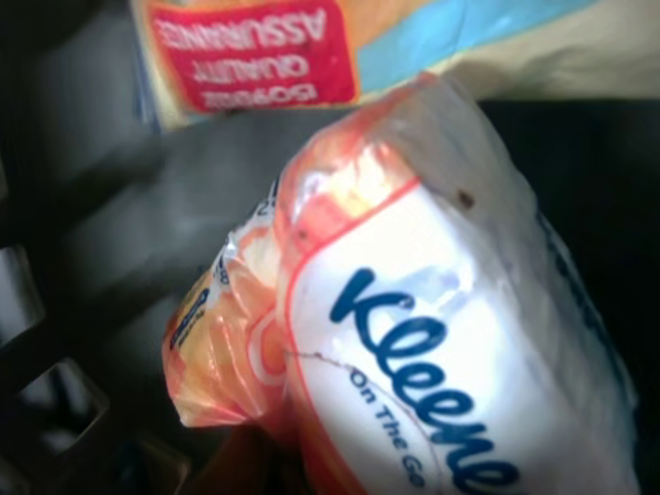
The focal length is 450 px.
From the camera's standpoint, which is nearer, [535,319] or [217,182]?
[535,319]

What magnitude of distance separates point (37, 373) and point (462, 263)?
9.6 centimetres

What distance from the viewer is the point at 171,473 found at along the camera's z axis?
107 mm

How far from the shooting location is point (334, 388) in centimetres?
5.5

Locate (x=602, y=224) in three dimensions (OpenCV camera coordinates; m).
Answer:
(0.047, -0.004, 0.077)

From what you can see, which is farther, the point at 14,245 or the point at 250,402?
the point at 14,245

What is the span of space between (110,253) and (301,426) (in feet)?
0.210

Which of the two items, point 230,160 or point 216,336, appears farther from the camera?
point 230,160

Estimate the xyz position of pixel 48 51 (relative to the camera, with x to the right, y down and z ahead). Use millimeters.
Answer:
(-52, -36, 81)

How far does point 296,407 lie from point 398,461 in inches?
0.58

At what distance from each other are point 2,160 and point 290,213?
66 mm

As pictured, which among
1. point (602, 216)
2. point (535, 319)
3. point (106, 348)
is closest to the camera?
point (535, 319)

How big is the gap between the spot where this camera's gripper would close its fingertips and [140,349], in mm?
47

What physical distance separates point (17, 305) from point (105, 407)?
3.2 cm

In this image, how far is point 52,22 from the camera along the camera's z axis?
8.0cm

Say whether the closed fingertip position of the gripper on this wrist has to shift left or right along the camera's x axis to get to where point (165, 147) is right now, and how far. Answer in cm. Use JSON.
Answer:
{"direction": "left", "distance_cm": 3.0}

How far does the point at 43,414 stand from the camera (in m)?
0.099

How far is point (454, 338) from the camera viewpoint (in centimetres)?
5.0

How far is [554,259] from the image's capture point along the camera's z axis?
61 millimetres

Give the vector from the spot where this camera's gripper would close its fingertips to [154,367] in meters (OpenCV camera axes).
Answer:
(-0.041, -0.004, 0.015)

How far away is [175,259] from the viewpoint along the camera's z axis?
101 millimetres

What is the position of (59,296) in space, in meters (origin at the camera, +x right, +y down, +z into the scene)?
(-0.060, 0.011, 0.098)

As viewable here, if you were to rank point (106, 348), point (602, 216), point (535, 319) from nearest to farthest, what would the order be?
1. point (535, 319)
2. point (602, 216)
3. point (106, 348)

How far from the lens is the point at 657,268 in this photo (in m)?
0.078

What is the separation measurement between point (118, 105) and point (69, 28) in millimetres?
15

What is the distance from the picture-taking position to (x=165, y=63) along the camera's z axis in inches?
2.53
